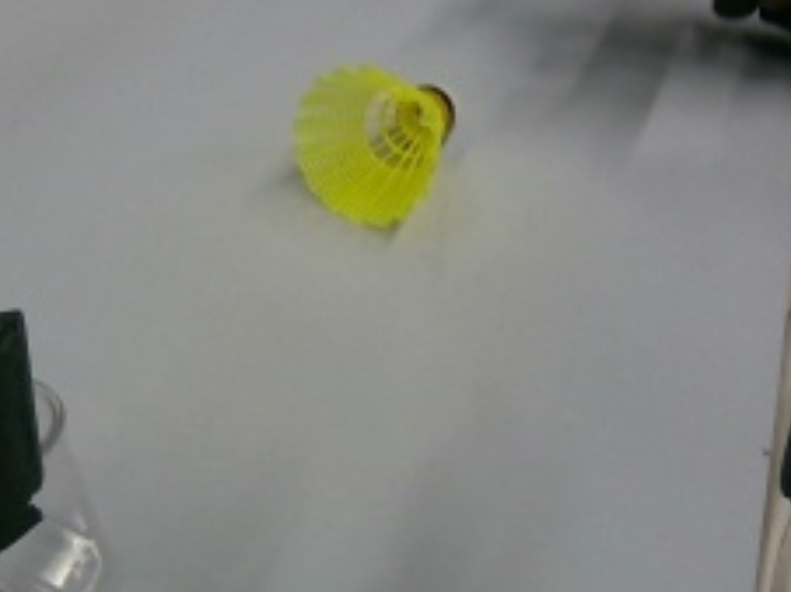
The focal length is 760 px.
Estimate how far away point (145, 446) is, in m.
0.246
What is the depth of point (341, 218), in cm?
32.2
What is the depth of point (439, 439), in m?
0.255
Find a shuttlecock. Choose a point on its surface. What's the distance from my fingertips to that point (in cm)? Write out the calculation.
Where the fingertips would meet: pixel (404, 366), depth ≈ 11.4 cm
Shuttlecock: pixel (376, 145), depth ≈ 33.7 cm
Forward = object depth - fingertip depth = 33.7 - 11.4 = 22.3 cm
Right of the fingertips ≈ 0.7 cm
Down from the fingertips ≈ -8.3 cm
Straight-line distance = √(forward² + right² + down²) = √(22.3² + 0.7² + (-8.3)²) = 23.8 cm
